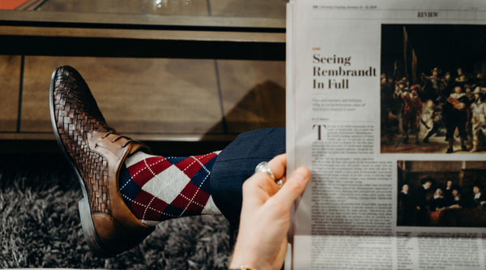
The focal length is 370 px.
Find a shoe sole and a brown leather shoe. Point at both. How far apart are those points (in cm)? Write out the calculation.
Shoe sole: at (84, 202), depth ≈ 57.3 cm
Brown leather shoe: at (95, 164), depth ≈ 56.4 cm
Difference across the image ≈ 6.3 cm
Depth difference = 57.3 − 56.4 = 0.9 cm
Distance = √(difference across the image² + depth difference²) = √(6.3² + 0.9²) = 6.4 cm
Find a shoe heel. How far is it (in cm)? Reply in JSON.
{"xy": [90, 229], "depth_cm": 56.4}
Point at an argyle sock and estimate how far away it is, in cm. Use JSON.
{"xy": [167, 186], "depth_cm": 54.3}
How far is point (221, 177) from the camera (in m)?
0.478
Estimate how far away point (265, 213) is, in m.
0.374
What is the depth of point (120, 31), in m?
0.651
